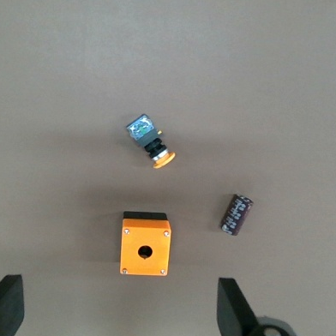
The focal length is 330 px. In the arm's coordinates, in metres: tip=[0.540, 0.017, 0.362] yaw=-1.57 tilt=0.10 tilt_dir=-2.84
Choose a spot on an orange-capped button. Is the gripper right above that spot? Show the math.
Orange-capped button: at (152, 142)
Going straight down, the gripper lands at: (128, 153)
Error right in the image ≈ 0.036 m
Error up in the image ≈ 0.021 m
Image right, in the arm's axes = (cos(yaw), sin(yaw)) = (cos(-1.57), sin(-1.57)) = (0.001, -1.000)
Image up, in the arm's axes = (-sin(yaw), cos(yaw)) = (1.000, 0.001)
Move = error right × image right + error up × image up = 0.036 × (0.001, -1.000) + 0.021 × (1.000, 0.001) = (0.021, -0.036) m
New position = tip + move = (0.540, 0.017) + (0.021, -0.036) = (0.561, -0.019) m
Length of the move = √(0.021² + (-0.036)²) = 0.042 m
Lined up (within 0.02 m)? 0.042 ≥ 0.02, so no
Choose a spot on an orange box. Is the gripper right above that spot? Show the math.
Orange box: at (145, 243)
Going straight down, the gripper lands at: (128, 153)
Error right in the image ≈ 0.022 m
Error up in the image ≈ -0.125 m
Image right, in the arm's axes = (cos(yaw), sin(yaw)) = (cos(-1.57), sin(-1.57)) = (0.001, -1.000)
Image up, in the arm's axes = (-sin(yaw), cos(yaw)) = (1.000, 0.001)
Move = error right × image right + error up × image up = 0.022 × (0.001, -1.000) + (-0.125) × (1.000, 0.001) = (-0.125, -0.022) m
New position = tip + move = (0.540, 0.017) + (-0.125, -0.022) = (0.415, -0.005) m
Length of the move = √((-0.125)² + (-0.022)²) = 0.127 m
Lined up (within 0.02 m)? 0.127 ≥ 0.02, so no
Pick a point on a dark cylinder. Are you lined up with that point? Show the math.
Dark cylinder: at (237, 214)
Going straight down, the gripper lands at: (128, 153)
Error right in the image ≈ 0.171 m
Error up in the image ≈ -0.098 m
Image right, in the arm's axes = (cos(yaw), sin(yaw)) = (cos(-1.57), sin(-1.57)) = (0.001, -1.000)
Image up, in the arm's axes = (-sin(yaw), cos(yaw)) = (1.000, 0.001)
Move = error right × image right + error up × image up = 0.171 × (0.001, -1.000) + (-0.098) × (1.000, 0.001) = (-0.098, -0.171) m
New position = tip + move = (0.540, 0.017) + (-0.098, -0.171) = (0.442, -0.154) m
Length of the move = √((-0.098)² + (-0.171)²) = 0.197 m
Lined up (within 0.02 m)? 0.197 ≥ 0.02, so no
